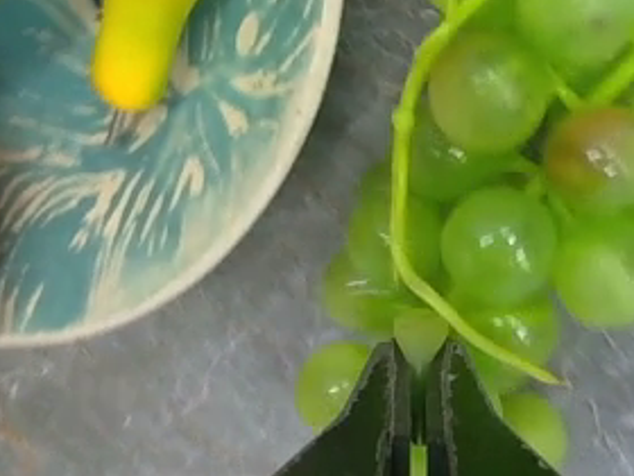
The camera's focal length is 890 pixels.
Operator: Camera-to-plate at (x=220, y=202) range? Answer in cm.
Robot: 18.5 cm.
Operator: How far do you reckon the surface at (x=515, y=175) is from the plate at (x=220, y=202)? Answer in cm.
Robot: 6.2 cm.
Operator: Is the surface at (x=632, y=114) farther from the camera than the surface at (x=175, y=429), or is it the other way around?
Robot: The surface at (x=175, y=429).
